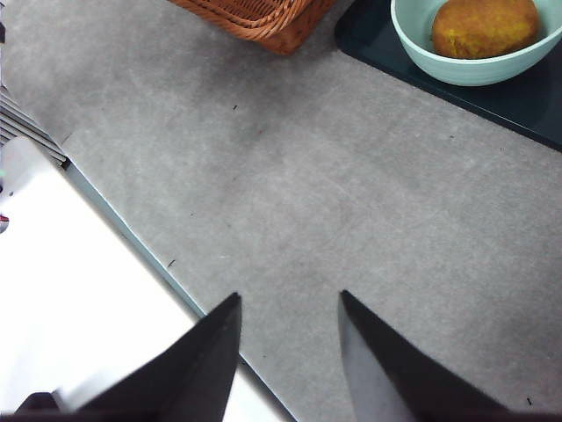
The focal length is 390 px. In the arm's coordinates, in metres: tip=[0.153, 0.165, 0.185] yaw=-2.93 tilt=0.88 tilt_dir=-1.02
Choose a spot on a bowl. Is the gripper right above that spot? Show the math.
Bowl: at (464, 65)
Going straight down, the gripper lands at: (380, 355)
Gap right in the image ≈ 0.078 m
Gap up in the image ≈ 0.164 m
Image right, in the arm's axes = (cos(yaw), sin(yaw)) = (cos(-2.93), sin(-2.93)) = (-0.978, -0.210)
Image up, in the arm's axes = (-sin(yaw), cos(yaw)) = (0.210, -0.978)
Move = gap right · image right + gap up · image up = 0.078 · (-0.978, -0.210) + 0.164 · (0.210, -0.978) = (-0.042, -0.177) m
New position = tip + move = (0.153, 0.165) + (-0.042, -0.177) = (0.111, -0.012) m
Length of the move = √((-0.042)² + (-0.177)²) = 0.182 m
Lined up (within 0.02 m)? 0.182 ≥ 0.02, so no
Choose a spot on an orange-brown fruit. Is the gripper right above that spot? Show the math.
Orange-brown fruit: at (485, 26)
Going straight down, the gripper lands at: (380, 355)
Gap right in the image ≈ 0.097 m
Gap up in the image ≈ 0.202 m
Image right, in the arm's axes = (cos(yaw), sin(yaw)) = (cos(-2.93), sin(-2.93)) = (-0.978, -0.210)
Image up, in the arm's axes = (-sin(yaw), cos(yaw)) = (0.210, -0.978)
Move = gap right · image right + gap up · image up = 0.097 · (-0.978, -0.210) + 0.202 · (0.210, -0.978) = (-0.052, -0.218) m
New position = tip + move = (0.153, 0.165) + (-0.052, -0.218) = (0.101, -0.053) m
Length of the move = √((-0.052)² + (-0.218)²) = 0.224 m
Lined up (within 0.02 m)? 0.224 ≥ 0.02, so no
